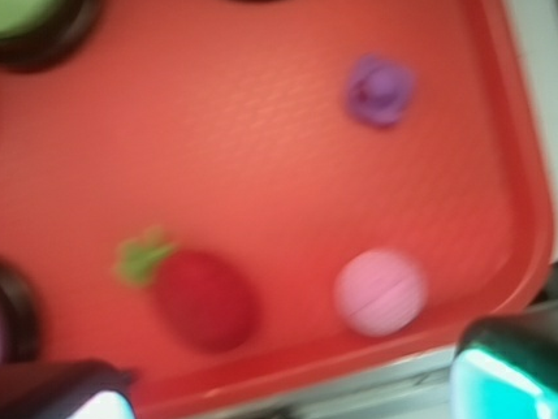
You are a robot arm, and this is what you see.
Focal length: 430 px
> For this image, determine the depth of the surface at <57, 115>. Answer in a sentence.
Its depth is about 23.7 centimeters.
> What's the z-distance of the surface at <290, 368> from the camera? Answer in a sentence.
I'd say 22.1 centimeters.
> Is the surface at <132, 72> in excess of 40 centimeters from the lens?
no
> Calculate the distance from the surface at <433, 391> to the surface at <537, 138>. Tell me briefly.
Approximately 14.8 centimeters.
